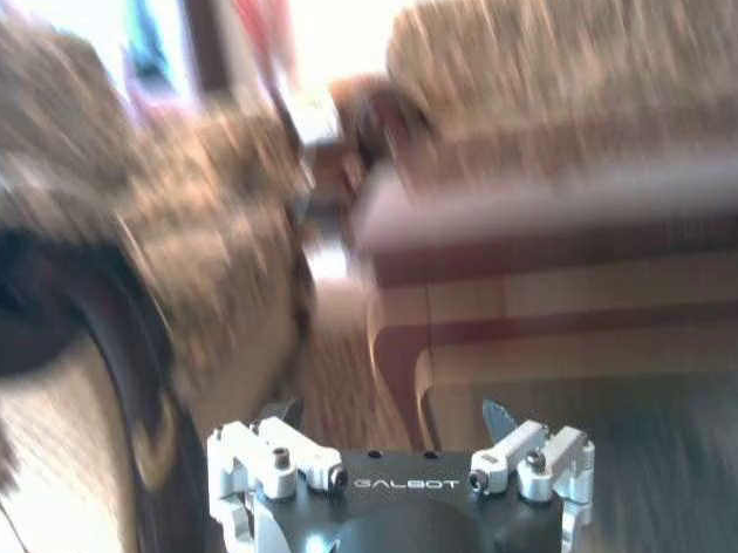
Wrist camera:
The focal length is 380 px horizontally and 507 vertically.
Tell which is farther away: point (410, 281) or point (448, 420). Answer in a sentence.
Comparing point (410, 281) with point (448, 420), the object at greater depth is point (448, 420).

Depth check: which is nearer the camera, point (296, 54) or point (422, 220)? Answer in a sentence.
Of point (296, 54) and point (422, 220), the shallower in depth is point (422, 220).

Judging from the image, how far is point (410, 281) from point (378, 329)? Answer in a sentence.
From point (410, 281) to point (378, 329) it is 9.4 centimetres.

How distant is point (448, 420) from point (421, 241)? Answer in a sentence.
The estimated distance from point (448, 420) to point (421, 241) is 31.5 centimetres.

